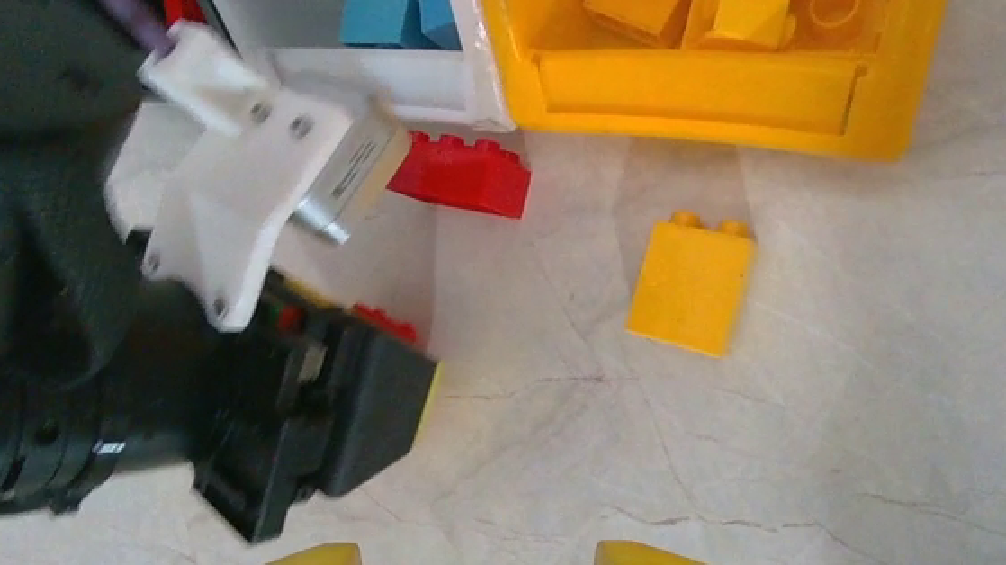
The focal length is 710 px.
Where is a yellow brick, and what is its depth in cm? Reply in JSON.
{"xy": [695, 272], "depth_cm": 22.3}
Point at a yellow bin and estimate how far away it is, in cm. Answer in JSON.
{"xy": [826, 76], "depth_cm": 18.2}
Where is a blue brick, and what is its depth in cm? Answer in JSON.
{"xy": [384, 20], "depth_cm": 26.9}
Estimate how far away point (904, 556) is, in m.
0.203
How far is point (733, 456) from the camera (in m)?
0.229
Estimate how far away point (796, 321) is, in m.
0.222
